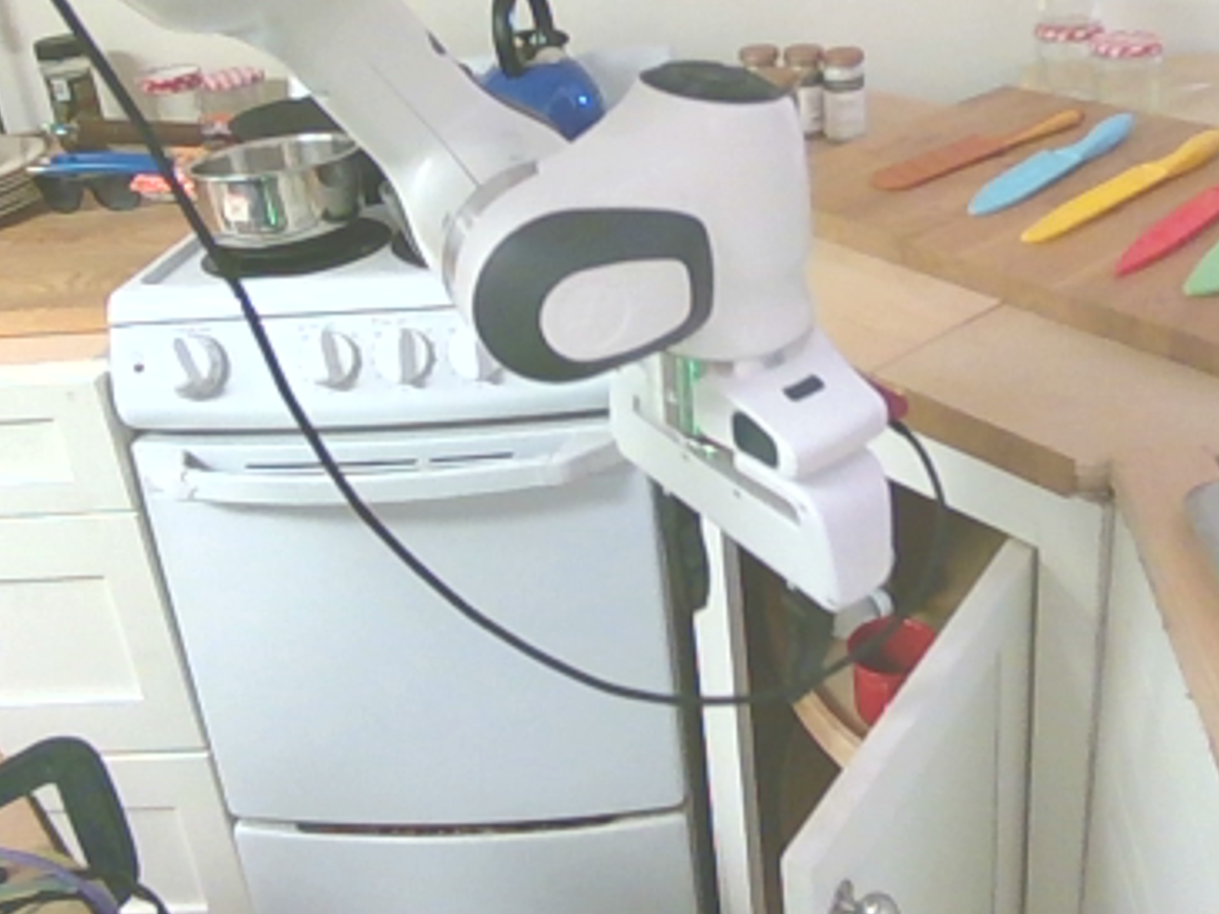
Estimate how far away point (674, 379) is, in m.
0.652
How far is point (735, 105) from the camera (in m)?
0.587
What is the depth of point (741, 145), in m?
0.592
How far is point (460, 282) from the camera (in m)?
0.597
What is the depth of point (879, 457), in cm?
64.1
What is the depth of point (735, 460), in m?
0.686
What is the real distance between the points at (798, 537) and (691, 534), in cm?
12.5
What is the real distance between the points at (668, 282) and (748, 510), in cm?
16.4
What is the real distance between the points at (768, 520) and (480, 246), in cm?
21.4
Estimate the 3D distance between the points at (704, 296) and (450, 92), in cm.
16.6
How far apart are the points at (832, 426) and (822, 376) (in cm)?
3.3
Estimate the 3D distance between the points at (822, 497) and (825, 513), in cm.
0.8
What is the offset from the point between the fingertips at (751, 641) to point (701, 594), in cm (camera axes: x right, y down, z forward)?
-2.9, -2.2, 2.1
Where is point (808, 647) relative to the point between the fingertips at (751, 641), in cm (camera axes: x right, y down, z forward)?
2.9, -1.1, -5.3
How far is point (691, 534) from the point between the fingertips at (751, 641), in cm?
7.2
